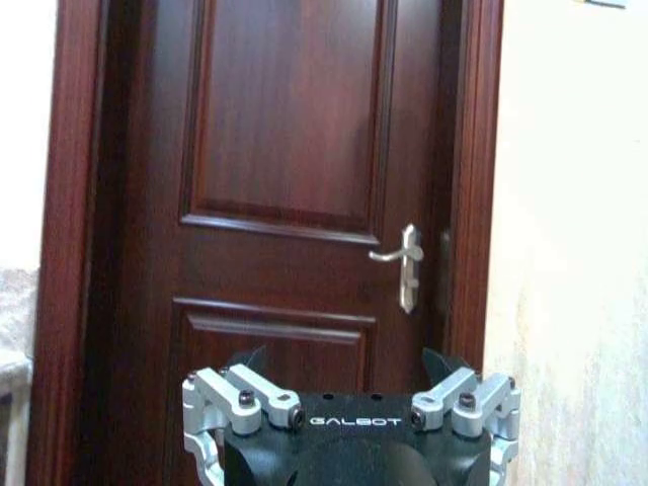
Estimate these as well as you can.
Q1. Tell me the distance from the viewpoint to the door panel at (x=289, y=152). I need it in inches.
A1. Along the camera's viewing axis, the door panel at (x=289, y=152) is 28.7 inches out.

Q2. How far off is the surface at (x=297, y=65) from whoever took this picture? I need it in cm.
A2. Seen from the camera, the surface at (x=297, y=65) lies at a depth of 73.3 centimeters.

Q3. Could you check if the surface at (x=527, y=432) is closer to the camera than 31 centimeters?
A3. No

